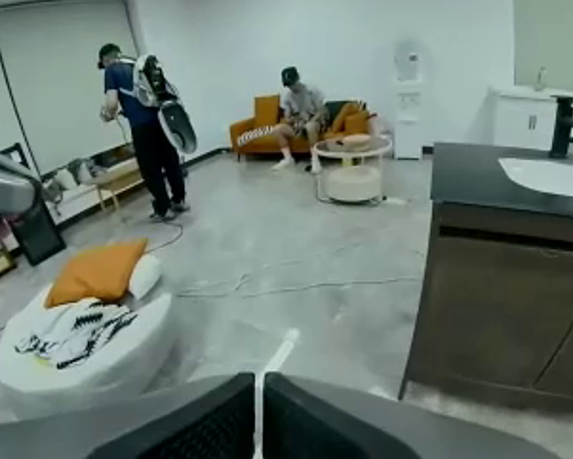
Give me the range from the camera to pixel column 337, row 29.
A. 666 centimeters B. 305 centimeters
B. 305 centimeters
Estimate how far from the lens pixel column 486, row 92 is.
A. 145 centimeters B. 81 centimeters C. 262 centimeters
C. 262 centimeters
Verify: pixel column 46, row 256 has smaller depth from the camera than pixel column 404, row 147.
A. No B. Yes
B. Yes
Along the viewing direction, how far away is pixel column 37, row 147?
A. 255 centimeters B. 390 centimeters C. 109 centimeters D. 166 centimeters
A. 255 centimeters
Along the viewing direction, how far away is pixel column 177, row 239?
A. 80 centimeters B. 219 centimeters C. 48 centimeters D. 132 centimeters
B. 219 centimeters
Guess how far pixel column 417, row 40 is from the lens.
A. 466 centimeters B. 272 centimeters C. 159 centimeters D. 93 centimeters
B. 272 centimeters
